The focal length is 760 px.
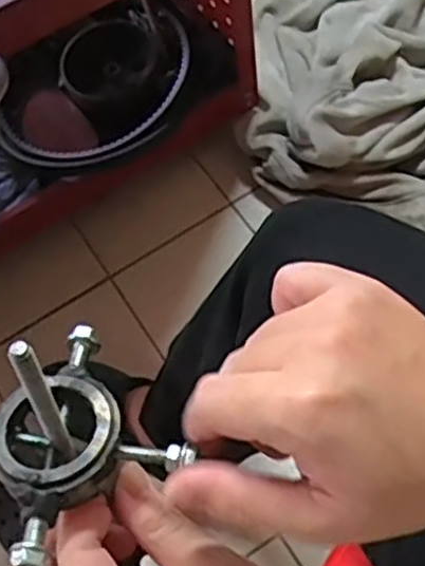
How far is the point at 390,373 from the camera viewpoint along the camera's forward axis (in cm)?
25.6

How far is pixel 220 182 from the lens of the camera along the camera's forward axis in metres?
1.044

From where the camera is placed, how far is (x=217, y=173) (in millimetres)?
1044

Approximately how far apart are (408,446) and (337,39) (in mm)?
915

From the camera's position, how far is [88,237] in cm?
101.9

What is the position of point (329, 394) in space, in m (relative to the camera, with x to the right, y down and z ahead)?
(0.037, 0.036, 0.243)

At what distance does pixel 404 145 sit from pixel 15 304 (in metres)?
0.547

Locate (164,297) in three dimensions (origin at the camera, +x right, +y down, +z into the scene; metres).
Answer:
(-0.062, 0.019, 0.991)

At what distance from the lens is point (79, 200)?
40.71 inches

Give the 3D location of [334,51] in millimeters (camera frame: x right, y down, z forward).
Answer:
(172, -326, 1060)

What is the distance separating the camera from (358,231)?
463 millimetres

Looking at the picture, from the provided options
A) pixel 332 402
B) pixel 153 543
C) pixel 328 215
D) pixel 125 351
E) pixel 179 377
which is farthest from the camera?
pixel 125 351

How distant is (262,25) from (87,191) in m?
0.355

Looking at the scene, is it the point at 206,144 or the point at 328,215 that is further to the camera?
the point at 206,144

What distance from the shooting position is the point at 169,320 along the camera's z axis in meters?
0.981

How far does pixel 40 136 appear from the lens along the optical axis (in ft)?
3.159

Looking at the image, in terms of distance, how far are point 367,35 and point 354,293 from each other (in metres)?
0.786

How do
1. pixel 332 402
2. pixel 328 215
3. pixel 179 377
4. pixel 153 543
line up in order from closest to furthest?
pixel 332 402
pixel 153 543
pixel 328 215
pixel 179 377

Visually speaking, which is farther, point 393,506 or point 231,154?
point 231,154

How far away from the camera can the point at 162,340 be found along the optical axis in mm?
970

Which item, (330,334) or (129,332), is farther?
(129,332)

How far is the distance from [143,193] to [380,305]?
2.578 ft

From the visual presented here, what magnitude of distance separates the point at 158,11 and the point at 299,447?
83.9 cm
